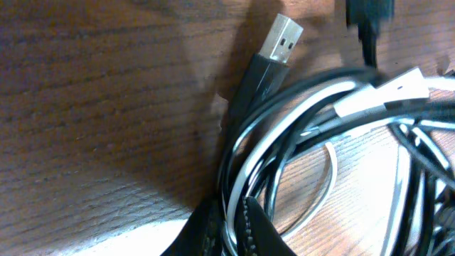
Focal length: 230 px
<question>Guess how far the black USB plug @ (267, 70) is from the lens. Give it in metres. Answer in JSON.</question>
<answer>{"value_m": 0.080}</answer>
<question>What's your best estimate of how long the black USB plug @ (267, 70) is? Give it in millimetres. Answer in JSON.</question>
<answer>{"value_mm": 40}</answer>
